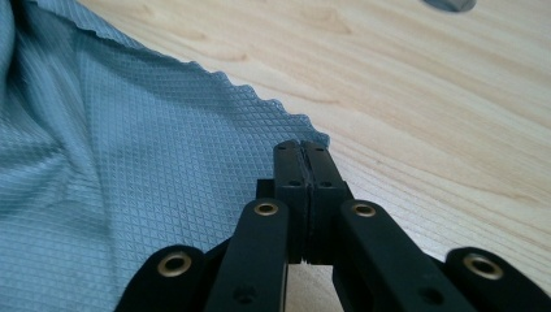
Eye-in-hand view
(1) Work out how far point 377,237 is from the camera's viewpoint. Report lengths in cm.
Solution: 6.3
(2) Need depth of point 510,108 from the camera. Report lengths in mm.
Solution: 172
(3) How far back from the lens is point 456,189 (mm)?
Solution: 144
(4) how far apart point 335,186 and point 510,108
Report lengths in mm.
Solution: 162
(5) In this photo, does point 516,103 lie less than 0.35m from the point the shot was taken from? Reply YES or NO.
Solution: YES.
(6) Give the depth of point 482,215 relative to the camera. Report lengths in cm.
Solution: 13.8
